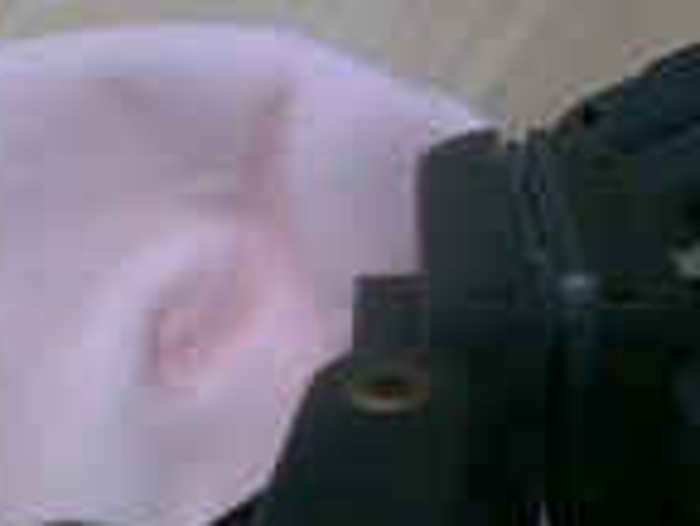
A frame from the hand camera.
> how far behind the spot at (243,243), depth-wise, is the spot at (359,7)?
roughly 23 mm
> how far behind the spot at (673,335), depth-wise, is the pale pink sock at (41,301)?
roughly 58 mm
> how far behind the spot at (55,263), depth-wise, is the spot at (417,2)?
roughly 32 mm
